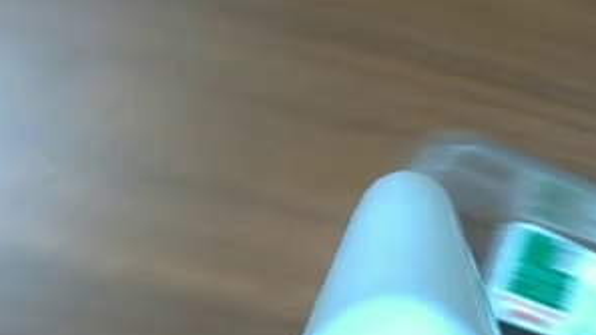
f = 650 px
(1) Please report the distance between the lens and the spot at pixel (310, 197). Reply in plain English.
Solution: That's 338 mm.
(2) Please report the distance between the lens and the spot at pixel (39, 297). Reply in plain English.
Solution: That's 319 mm.
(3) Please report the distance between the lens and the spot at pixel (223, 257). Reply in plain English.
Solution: That's 329 mm.
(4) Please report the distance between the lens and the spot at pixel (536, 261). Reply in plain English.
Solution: That's 310 mm.
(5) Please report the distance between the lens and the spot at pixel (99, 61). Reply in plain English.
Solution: That's 339 mm.
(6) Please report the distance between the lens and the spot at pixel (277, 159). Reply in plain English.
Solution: That's 339 mm.
